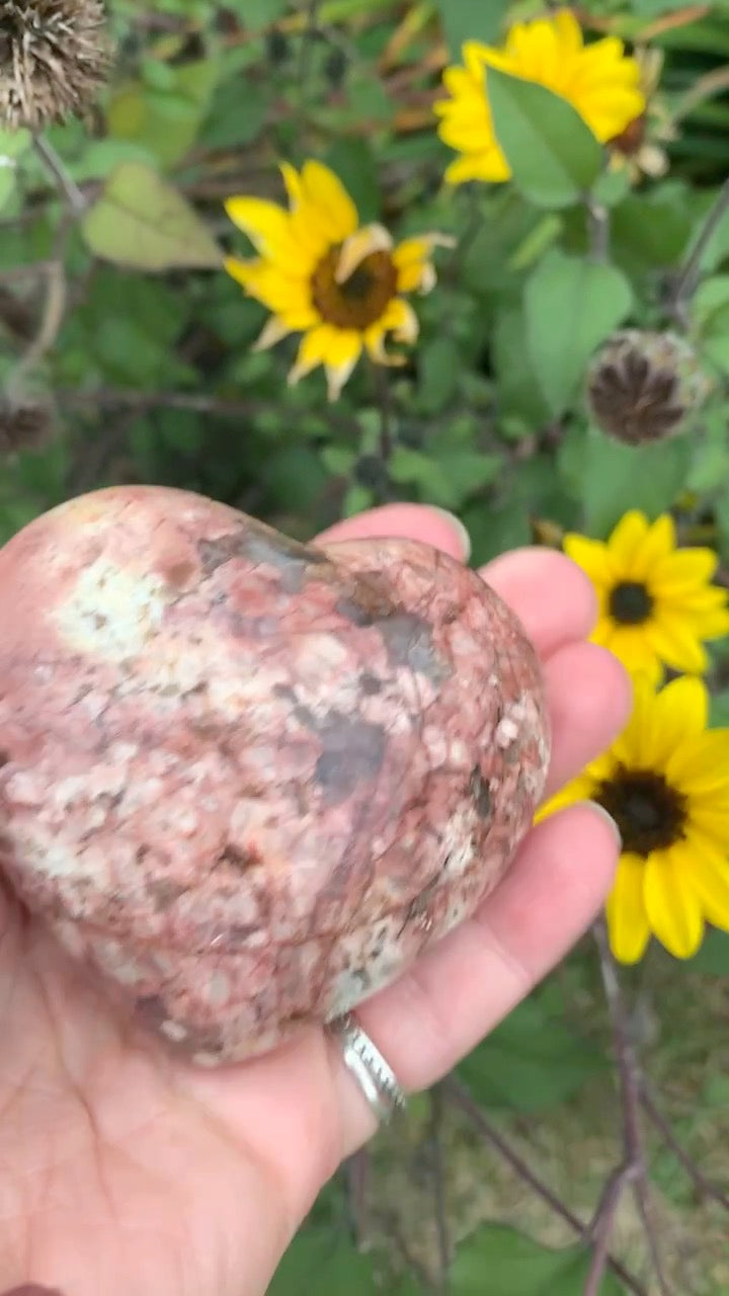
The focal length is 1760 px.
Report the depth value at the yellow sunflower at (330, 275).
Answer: approximately 39.5 cm
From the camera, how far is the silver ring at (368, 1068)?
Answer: approximately 34.6 cm
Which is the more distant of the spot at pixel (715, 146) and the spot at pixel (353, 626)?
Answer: the spot at pixel (715, 146)
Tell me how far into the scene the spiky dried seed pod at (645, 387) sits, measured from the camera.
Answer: approximately 35.4 cm
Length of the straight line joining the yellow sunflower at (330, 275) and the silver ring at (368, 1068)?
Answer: approximately 17.4 cm
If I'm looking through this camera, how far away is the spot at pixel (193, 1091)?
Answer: approximately 32.6 cm
